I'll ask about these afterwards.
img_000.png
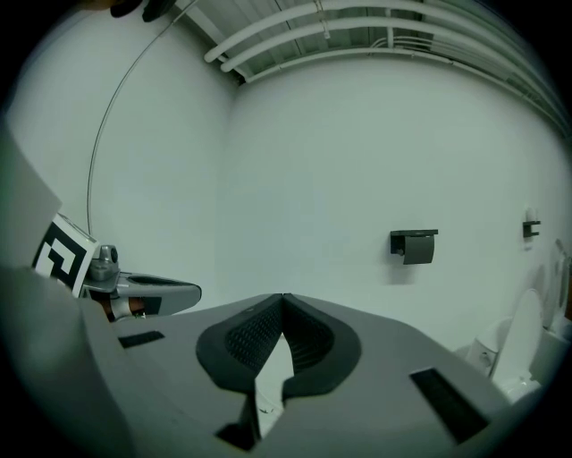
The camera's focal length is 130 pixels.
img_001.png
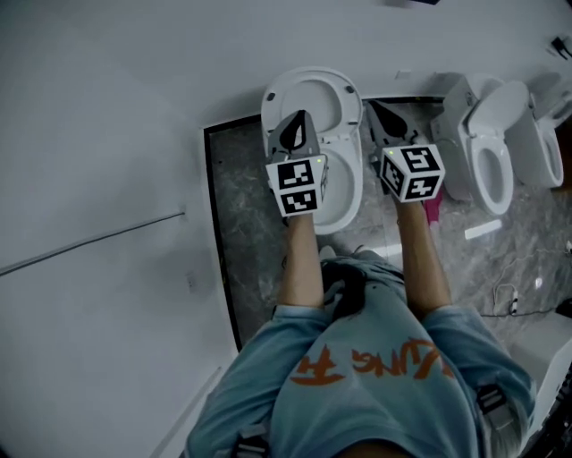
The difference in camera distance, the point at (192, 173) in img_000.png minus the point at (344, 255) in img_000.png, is 14.0 centimeters.
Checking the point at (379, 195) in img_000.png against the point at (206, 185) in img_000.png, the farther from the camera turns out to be the point at (206, 185) in img_000.png.
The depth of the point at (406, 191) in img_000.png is 49.9 centimeters.
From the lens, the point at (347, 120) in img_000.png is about 62.1 centimeters away.
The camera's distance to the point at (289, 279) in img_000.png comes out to 68.6 centimeters.
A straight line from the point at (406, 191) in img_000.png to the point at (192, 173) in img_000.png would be 119.9 centimeters long.
